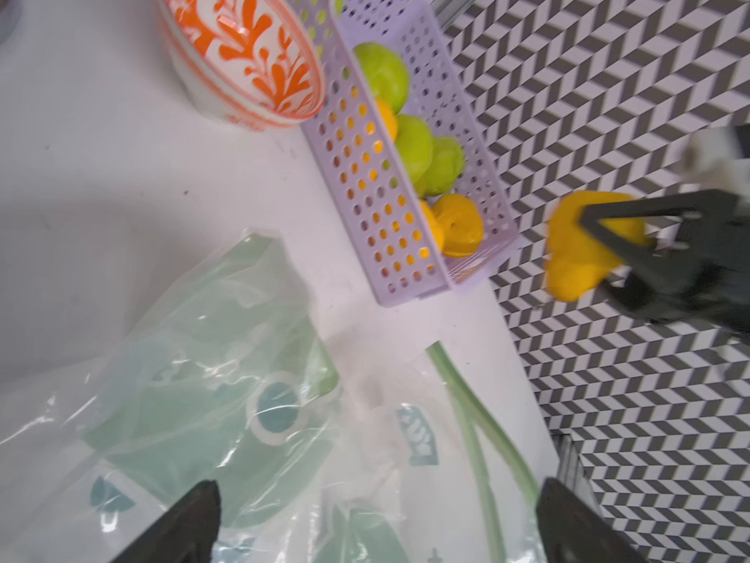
**Question:** Looking at the image, are the gripper's fingertips to the left or to the right of the pear seen at (575, 263)?
**Answer:** Left.

**Question:** Compared to the basket seen at (372, 193), does the pear seen at (575, 263) lie to the left or the right in this wrist-camera image?
**Answer:** Right.

**Question:** Which vertical direction in the frame moves the gripper away from the basket seen at (372, 193)?
**Answer:** Down.

